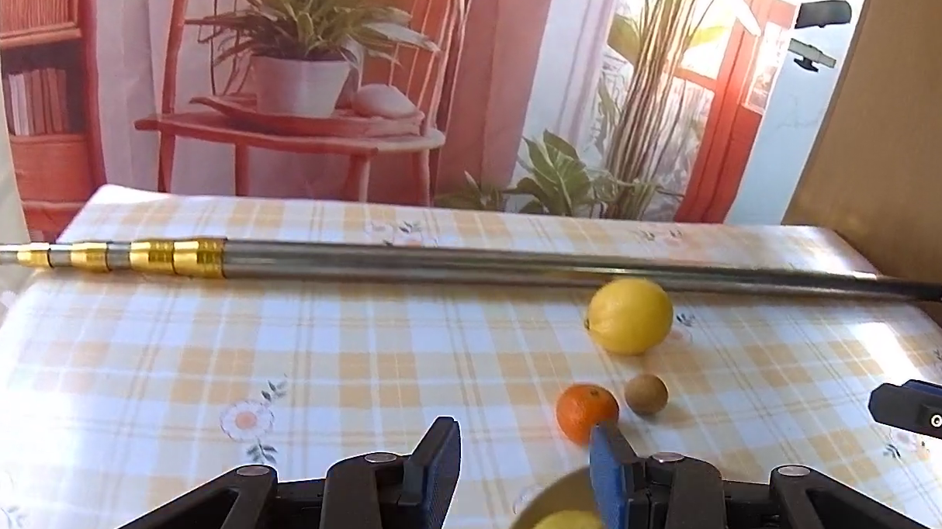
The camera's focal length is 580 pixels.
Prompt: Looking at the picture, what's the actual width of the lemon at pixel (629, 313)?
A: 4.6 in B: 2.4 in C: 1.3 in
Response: B

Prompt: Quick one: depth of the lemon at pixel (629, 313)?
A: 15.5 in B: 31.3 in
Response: A

